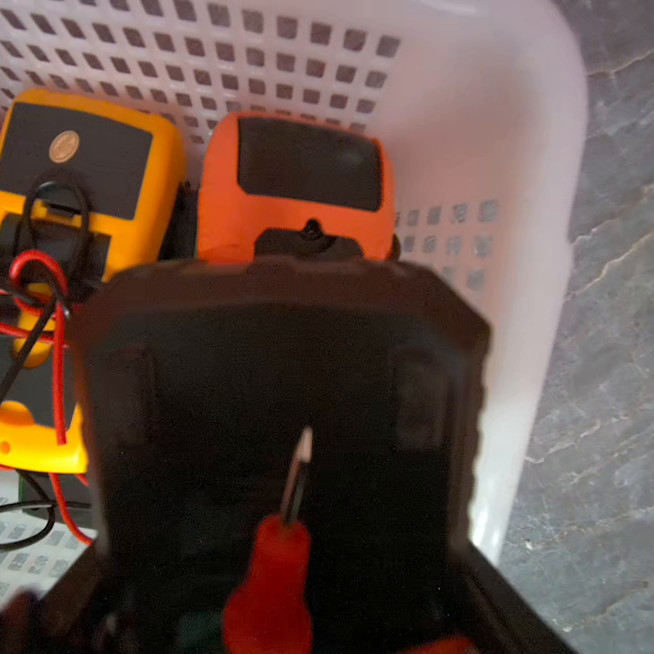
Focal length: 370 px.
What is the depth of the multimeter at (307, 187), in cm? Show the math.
Actual size ≈ 7.3 cm
Edge pixels: (200, 187), (392, 187)
Size in the image = 392 - 200 = 192 px
Depth = focal length × actual size / size in the image = 370 × 7.3 / 192 = 14.1 cm
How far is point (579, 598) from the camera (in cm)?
23.9
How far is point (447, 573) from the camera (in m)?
0.07
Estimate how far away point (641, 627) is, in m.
0.24
